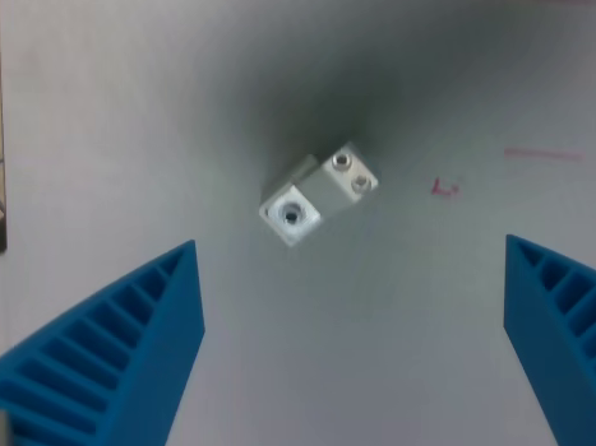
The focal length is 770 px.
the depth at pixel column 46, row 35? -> The depth is 0.328 m.
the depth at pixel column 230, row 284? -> The depth is 0.369 m.
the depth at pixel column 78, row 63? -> The depth is 0.332 m.
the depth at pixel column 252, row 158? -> The depth is 0.345 m.
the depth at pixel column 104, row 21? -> The depth is 0.325 m.
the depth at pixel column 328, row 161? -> The depth is 0.311 m.
